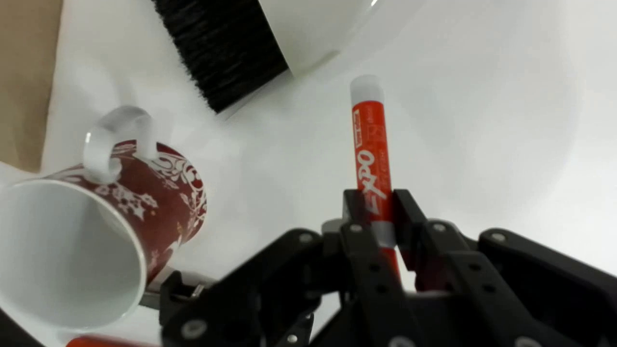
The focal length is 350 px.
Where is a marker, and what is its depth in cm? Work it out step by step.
Position in the image: (372, 150)
Endpoints: (356, 182), (390, 179)
Span in the image = √((390 − 356)² + (182 − 179)²) = 34 px
True span ≈ 1.6 cm
Distance = focal length × true span ÷ span in the image = 350 × 1.6 ÷ 34 = 16.5 cm
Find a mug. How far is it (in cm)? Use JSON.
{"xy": [163, 202], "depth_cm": 21.6}
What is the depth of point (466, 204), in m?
0.260
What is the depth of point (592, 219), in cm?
25.8
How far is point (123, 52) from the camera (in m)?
0.242
